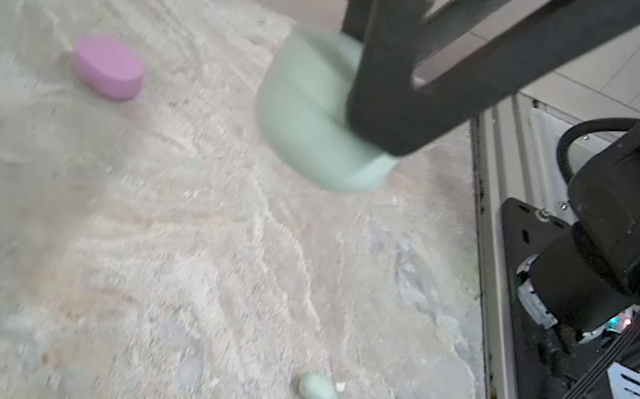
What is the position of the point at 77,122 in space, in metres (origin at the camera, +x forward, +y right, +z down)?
(0.364, -0.189, -0.056)

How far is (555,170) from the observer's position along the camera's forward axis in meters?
0.571

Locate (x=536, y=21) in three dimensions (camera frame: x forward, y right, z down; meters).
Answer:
(0.096, 0.040, -0.031)

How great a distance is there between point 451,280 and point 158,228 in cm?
23.2

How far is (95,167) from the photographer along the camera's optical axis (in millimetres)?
345

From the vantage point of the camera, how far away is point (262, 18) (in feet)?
1.803

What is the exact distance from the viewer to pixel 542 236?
1.522 feet

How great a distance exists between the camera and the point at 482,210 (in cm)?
48.3

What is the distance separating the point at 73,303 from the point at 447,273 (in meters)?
0.278

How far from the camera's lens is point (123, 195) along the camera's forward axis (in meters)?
0.340

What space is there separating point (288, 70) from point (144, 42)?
390mm

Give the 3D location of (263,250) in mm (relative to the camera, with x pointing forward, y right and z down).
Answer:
(359, -43, 35)

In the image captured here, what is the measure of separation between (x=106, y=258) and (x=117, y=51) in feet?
0.573

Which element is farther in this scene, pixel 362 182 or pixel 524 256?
pixel 524 256

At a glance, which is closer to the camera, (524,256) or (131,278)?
(131,278)

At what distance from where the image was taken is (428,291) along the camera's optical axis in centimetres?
39.5

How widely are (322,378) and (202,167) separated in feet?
0.572

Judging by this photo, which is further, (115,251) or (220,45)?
(220,45)

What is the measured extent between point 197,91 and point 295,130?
1.147ft

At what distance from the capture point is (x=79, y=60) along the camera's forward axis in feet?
1.236

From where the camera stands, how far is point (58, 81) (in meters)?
0.381

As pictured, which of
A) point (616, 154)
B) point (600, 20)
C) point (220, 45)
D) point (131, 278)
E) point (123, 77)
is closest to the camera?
point (600, 20)

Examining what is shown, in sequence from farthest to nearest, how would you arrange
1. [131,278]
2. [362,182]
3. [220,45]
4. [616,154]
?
1. [220,45]
2. [616,154]
3. [131,278]
4. [362,182]
